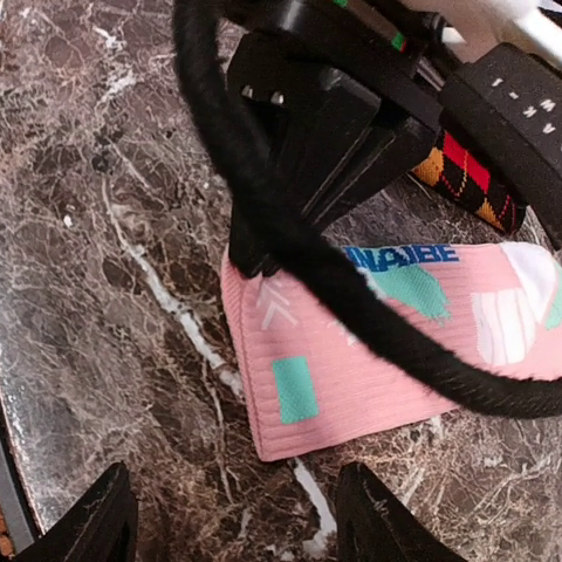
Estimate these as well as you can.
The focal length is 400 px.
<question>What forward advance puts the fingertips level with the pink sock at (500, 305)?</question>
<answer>10.4 centimeters</answer>
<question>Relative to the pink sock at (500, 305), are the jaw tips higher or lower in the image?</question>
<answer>lower</answer>
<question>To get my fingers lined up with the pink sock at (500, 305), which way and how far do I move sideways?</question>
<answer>14.6 centimeters right</answer>
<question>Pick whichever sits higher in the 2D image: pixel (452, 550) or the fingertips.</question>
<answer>the fingertips</answer>
